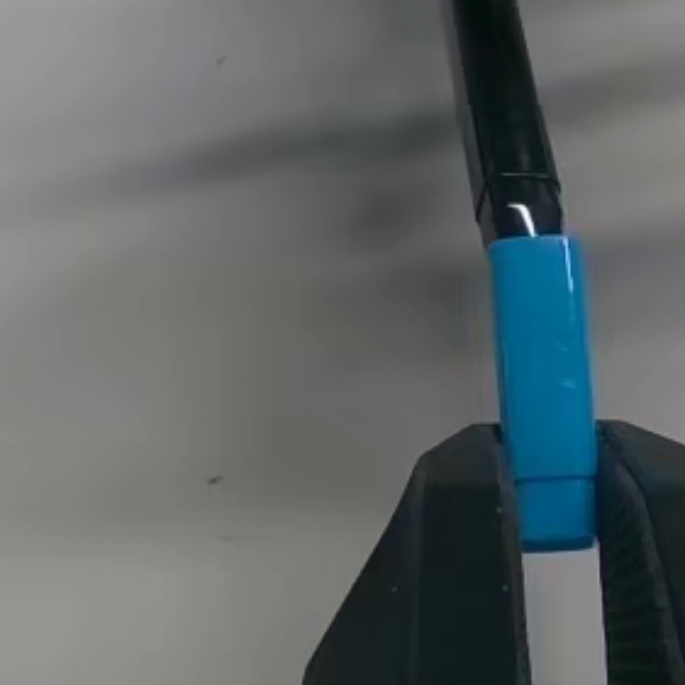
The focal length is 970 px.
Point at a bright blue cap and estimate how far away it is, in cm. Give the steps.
Pixel: (544, 379)
Endpoints: (535, 235), (557, 548)
Apparent span = √((557 - 535)² + (548 - 235)²) = 314 px
Physical span ≈ 3.4 cm
Depth = focal length × physical span / apparent span = 970 × 3.4 / 314 = 10.5 cm
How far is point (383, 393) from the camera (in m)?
0.171
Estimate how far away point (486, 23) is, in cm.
12.3
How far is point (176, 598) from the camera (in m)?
0.161
